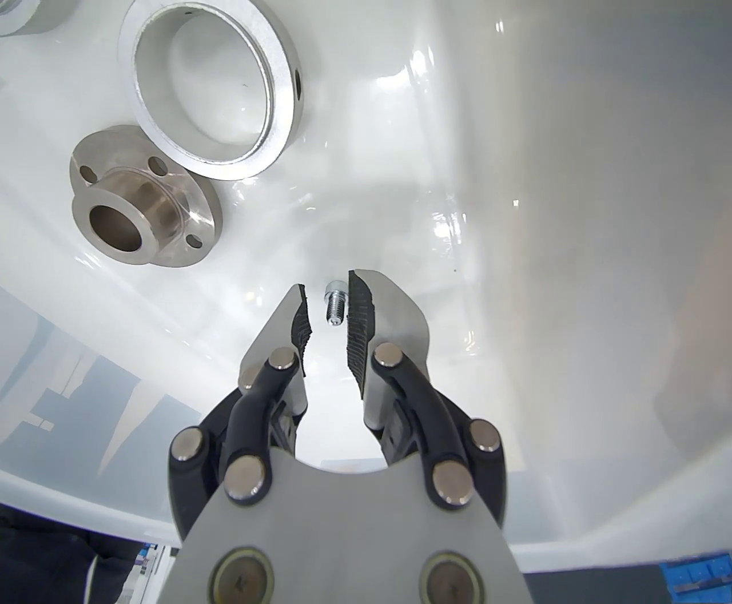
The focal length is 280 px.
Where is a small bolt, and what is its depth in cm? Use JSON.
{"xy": [334, 306], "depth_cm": 13.2}
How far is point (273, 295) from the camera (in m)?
0.149
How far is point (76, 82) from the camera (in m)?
0.084
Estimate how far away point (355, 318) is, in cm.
11.1
